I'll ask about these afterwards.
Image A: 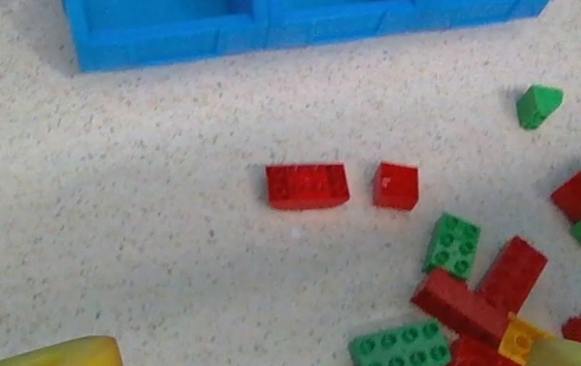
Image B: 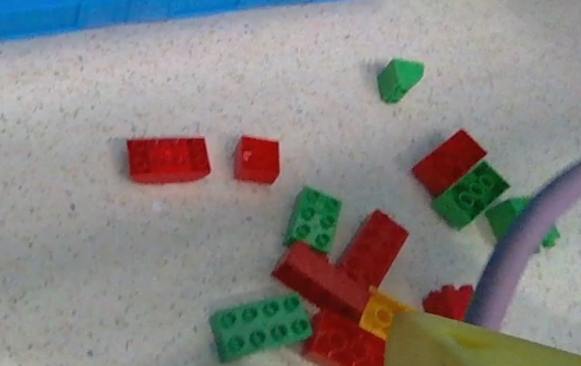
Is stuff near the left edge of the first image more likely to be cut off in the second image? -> yes
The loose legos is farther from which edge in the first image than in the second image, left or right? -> left
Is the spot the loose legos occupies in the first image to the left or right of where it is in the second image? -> right
